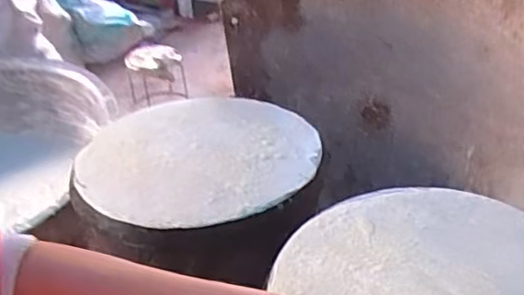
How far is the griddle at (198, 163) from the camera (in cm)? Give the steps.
Endpoints: (74, 167), (322, 155)
Actual span ≈ 39.3 cm
Apparent span = √((322 - 74)² + (167 - 155)²) = 248 px
Focal length ≈ 590 px
Depth = focal length × actual span / apparent span = 590 × 39.3 / 248 = 93.5 cm
